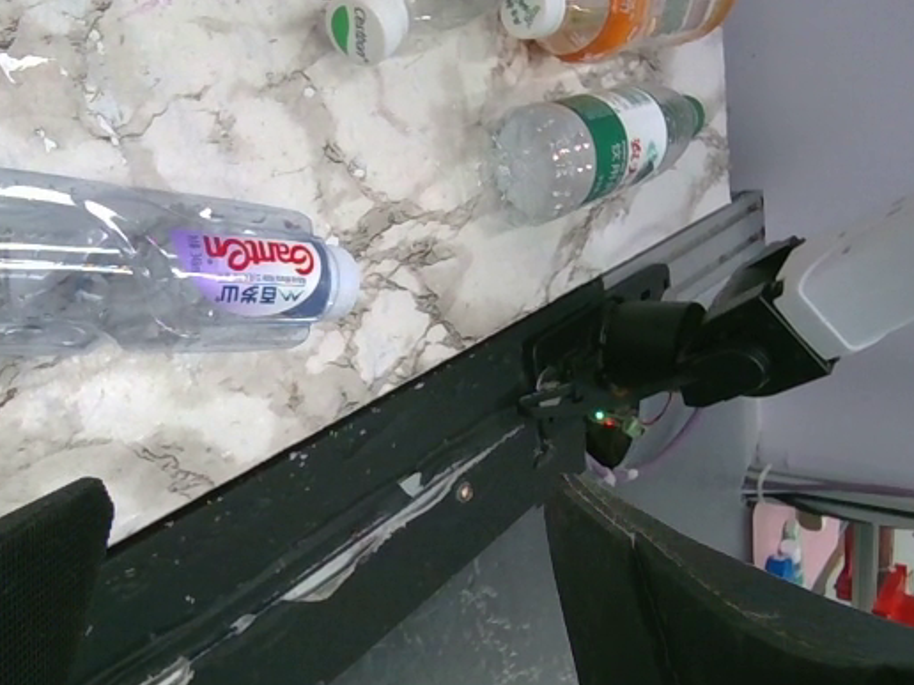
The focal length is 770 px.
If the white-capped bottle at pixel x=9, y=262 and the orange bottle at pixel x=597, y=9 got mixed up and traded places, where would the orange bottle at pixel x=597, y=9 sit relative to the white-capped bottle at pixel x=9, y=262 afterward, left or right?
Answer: left
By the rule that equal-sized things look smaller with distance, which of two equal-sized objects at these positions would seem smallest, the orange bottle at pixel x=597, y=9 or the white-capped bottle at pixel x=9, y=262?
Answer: the orange bottle
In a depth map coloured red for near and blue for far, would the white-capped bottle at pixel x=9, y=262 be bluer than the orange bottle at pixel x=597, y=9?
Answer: no
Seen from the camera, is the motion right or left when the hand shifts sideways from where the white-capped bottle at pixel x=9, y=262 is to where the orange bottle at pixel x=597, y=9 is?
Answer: right
